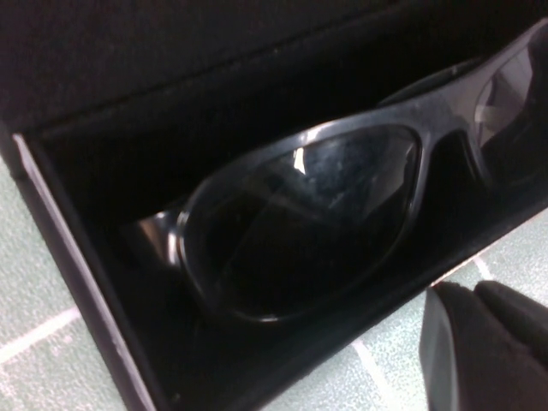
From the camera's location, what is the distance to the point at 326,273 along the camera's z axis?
0.369 feet

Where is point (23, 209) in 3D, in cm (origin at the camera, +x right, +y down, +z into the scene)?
(-5.3, -0.2, 11.3)

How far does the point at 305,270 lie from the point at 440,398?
0.154 ft

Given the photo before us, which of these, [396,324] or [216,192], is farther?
[396,324]

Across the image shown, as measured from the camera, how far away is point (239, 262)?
0.341 feet

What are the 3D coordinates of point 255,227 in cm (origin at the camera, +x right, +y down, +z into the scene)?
(-0.3, 0.2, 10.4)

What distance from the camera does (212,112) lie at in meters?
0.133

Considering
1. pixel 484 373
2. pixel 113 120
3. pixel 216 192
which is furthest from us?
pixel 113 120

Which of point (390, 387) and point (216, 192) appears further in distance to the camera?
point (390, 387)

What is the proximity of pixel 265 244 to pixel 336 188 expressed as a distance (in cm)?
1.9

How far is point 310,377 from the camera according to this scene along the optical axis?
0.129 meters

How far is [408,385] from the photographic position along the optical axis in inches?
5.46

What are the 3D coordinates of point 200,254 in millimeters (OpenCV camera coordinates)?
(-14, 7, 100)

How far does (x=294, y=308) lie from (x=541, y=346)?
46 mm

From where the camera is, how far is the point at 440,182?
0.425 feet

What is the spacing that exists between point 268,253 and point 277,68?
0.195 ft

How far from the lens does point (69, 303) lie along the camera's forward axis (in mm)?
114

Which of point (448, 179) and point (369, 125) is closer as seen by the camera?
point (369, 125)

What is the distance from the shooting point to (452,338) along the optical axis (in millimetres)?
84

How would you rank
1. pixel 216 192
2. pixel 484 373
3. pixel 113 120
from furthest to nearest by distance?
1. pixel 113 120
2. pixel 216 192
3. pixel 484 373

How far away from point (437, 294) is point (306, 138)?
0.134 ft

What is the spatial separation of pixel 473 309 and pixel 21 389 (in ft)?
0.296

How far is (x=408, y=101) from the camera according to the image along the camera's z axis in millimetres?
111
